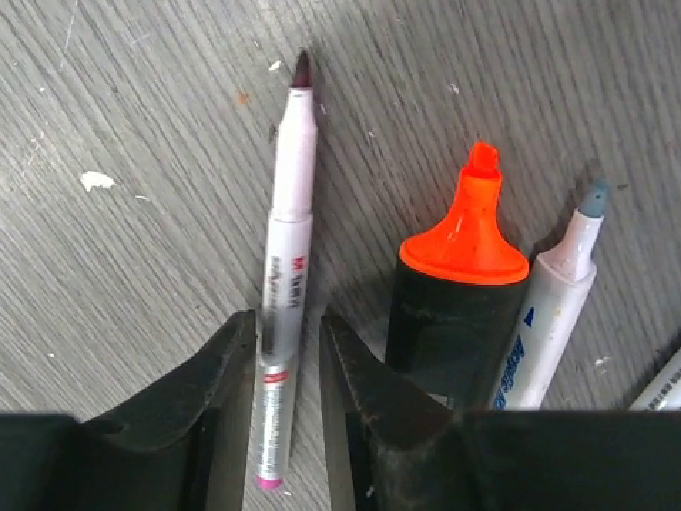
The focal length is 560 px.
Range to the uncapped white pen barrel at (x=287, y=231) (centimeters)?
Roughly 12.6 cm from the viewpoint.
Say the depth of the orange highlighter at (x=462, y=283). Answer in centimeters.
About 11.7 cm.
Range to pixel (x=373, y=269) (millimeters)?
Around 138 mm.
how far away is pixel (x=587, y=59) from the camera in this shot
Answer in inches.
4.2 in.
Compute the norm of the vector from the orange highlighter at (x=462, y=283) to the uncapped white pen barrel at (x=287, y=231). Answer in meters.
About 0.040 m.
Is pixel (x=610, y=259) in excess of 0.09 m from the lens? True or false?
True.
